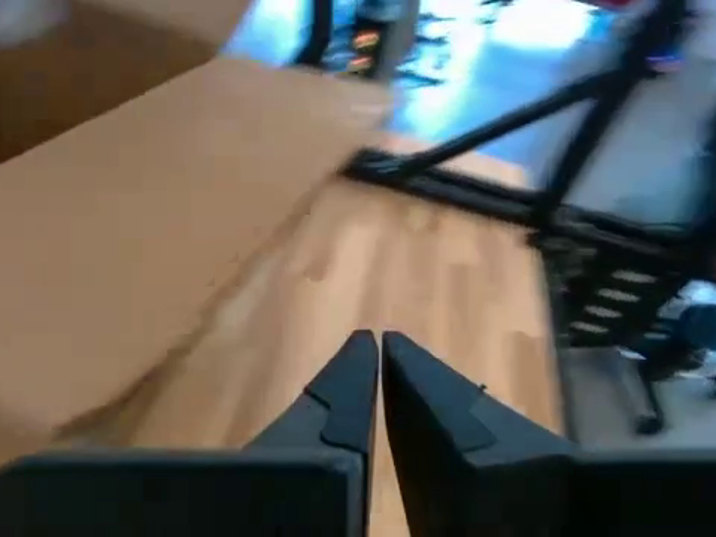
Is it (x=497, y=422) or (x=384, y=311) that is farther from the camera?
(x=384, y=311)

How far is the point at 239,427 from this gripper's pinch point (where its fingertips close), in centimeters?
35.2

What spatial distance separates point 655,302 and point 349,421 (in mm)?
855

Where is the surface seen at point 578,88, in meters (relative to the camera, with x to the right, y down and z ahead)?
(0.264, -0.216, 0.590)

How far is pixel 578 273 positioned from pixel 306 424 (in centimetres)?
79.9

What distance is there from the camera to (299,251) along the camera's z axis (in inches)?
23.41

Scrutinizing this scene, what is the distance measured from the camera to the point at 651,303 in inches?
30.76

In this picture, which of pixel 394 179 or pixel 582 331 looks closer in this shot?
pixel 394 179

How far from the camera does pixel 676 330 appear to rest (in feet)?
4.684

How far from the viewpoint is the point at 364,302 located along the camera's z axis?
0.562 meters

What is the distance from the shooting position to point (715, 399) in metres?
1.657

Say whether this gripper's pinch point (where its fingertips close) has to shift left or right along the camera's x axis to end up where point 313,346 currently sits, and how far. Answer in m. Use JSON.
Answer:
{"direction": "left", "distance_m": 0.052}

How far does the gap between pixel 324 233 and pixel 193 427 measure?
11.85 inches

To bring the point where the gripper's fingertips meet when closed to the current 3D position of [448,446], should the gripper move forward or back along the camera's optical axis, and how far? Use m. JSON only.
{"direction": "back", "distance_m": 0.047}

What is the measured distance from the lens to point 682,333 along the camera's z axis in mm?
1406

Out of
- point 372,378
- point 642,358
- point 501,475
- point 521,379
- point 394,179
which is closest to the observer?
point 501,475

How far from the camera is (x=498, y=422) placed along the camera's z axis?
66 millimetres

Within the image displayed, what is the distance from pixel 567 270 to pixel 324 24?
52.4 cm

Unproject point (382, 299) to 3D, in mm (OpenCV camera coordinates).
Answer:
(28, 36, 571)

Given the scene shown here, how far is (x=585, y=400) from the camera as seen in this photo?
1.535 meters

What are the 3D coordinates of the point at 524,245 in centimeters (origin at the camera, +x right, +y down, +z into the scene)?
(24.0, -3.3, 70.9)

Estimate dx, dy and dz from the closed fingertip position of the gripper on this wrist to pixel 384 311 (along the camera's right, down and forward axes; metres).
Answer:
(0.024, 0.029, 0.448)

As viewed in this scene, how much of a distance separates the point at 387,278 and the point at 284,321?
14.8 centimetres

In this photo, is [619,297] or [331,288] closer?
[331,288]

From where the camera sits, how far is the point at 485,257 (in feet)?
2.199

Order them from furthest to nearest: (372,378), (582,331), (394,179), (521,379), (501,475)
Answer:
1. (582,331)
2. (394,179)
3. (521,379)
4. (372,378)
5. (501,475)
